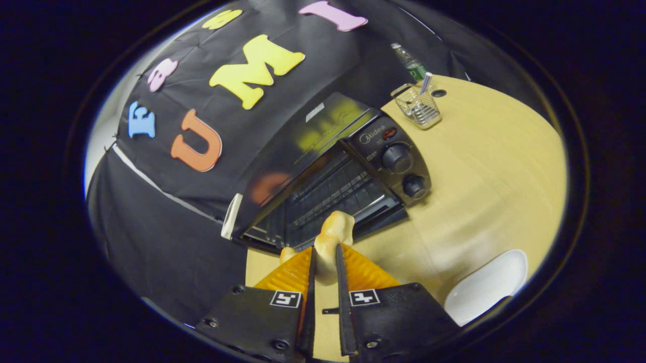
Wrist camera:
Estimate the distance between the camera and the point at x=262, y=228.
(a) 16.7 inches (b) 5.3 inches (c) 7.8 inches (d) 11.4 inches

(d)

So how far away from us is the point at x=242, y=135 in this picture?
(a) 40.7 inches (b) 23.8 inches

(b)

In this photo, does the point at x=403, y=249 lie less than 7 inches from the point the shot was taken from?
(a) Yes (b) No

(b)

